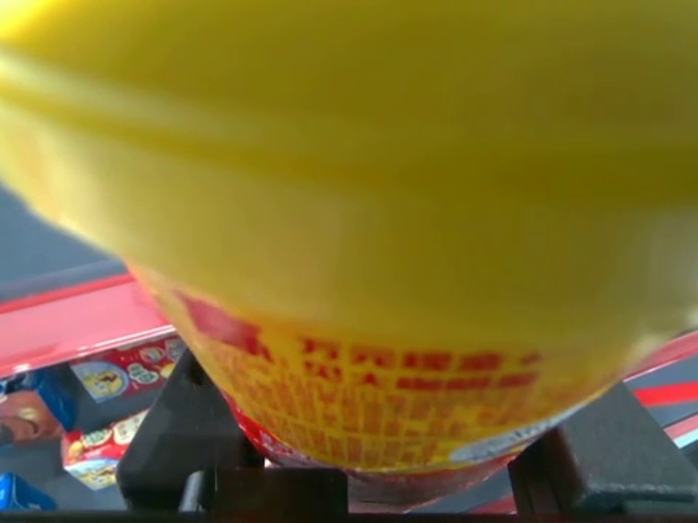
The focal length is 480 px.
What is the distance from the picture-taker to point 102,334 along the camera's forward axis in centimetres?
26.0

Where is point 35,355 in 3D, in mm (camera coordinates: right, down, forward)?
(-167, 50, 251)

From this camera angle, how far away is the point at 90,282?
9.94 inches

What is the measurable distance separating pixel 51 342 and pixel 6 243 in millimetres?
67

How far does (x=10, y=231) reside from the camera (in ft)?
0.90

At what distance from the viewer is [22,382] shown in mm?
541

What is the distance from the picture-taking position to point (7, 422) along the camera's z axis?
571mm

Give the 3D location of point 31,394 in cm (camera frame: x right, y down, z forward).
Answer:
(-37.6, 15.7, 55.4)

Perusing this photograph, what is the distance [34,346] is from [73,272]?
0.143ft

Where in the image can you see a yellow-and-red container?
(367, 218)

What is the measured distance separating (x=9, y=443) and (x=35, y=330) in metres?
0.48

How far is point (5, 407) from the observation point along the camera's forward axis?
0.55m

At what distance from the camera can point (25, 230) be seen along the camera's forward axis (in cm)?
27.6

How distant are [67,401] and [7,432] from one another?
0.259 ft

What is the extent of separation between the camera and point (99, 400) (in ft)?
2.03
